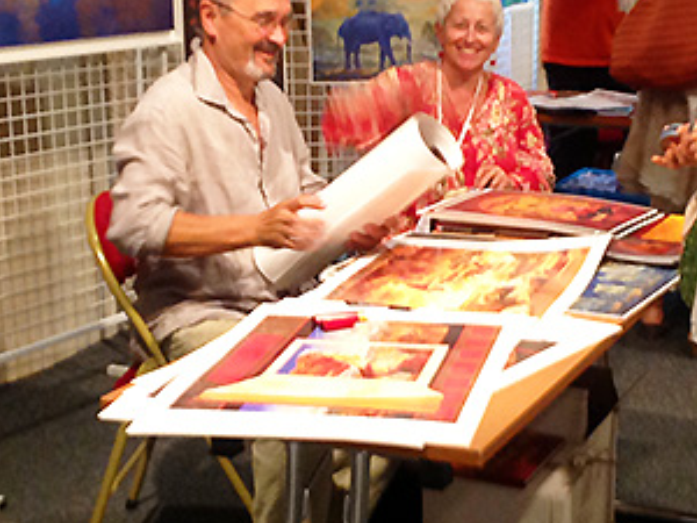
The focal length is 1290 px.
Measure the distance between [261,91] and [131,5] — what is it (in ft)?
2.90

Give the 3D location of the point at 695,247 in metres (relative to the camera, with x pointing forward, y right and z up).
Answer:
(2.06, 0.57, 0.02)

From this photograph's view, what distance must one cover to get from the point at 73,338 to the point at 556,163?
189 centimetres

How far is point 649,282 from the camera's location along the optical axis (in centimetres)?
208

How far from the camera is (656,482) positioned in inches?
124

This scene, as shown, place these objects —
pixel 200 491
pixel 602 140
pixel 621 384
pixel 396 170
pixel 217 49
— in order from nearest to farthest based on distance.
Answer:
pixel 396 170
pixel 217 49
pixel 200 491
pixel 621 384
pixel 602 140

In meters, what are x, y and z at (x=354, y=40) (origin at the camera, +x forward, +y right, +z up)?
(3.80, 0.02, 0.65)

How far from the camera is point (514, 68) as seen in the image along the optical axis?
6.02 metres

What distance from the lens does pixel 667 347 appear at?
4148 mm

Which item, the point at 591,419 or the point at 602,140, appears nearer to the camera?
the point at 591,419

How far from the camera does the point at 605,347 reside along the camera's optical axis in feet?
6.00

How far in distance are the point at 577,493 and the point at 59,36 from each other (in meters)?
1.71

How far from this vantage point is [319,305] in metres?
1.95

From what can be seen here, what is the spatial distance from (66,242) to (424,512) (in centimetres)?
181

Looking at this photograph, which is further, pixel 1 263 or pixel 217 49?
pixel 1 263

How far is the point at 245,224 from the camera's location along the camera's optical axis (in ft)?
7.57

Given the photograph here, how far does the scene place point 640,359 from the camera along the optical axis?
4.04m

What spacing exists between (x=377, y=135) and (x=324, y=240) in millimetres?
876

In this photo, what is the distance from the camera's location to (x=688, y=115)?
146 inches

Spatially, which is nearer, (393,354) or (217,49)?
(393,354)

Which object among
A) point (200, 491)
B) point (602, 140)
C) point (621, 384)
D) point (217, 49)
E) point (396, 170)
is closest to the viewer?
point (396, 170)

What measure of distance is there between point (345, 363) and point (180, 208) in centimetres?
86

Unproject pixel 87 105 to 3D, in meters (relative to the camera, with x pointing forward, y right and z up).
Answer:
(3.73, -0.74, 0.44)
